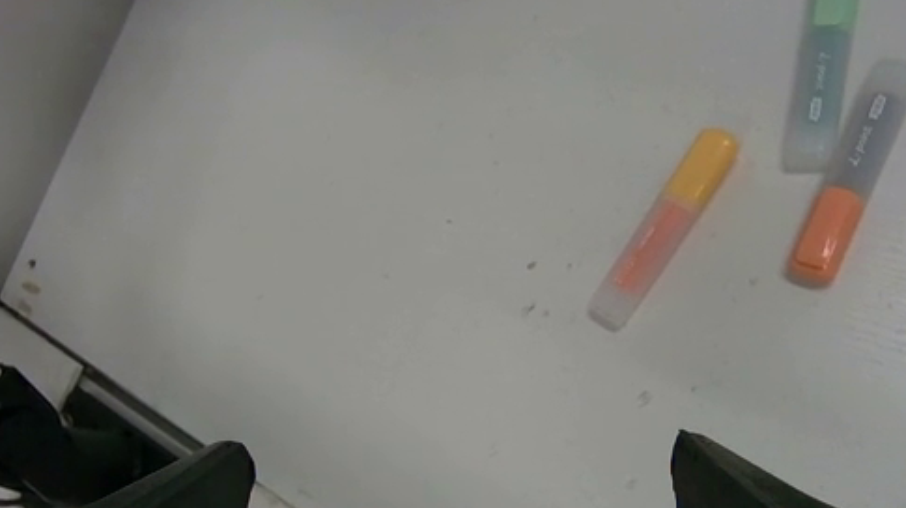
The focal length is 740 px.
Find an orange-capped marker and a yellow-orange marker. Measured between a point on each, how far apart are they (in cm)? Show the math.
Orange-capped marker: at (890, 86), depth ≈ 37.1 cm
Yellow-orange marker: at (712, 155), depth ≈ 39.3 cm
Gap across the image ≈ 8.9 cm
Depth gap = 39.3 - 37.1 = 2.2 cm
Total distance = √(gap across the image² + depth gap²) = √(8.9² + 2.2²) = 9.2 cm
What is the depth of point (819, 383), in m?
0.360
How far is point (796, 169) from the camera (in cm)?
38.6
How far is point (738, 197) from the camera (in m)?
0.397
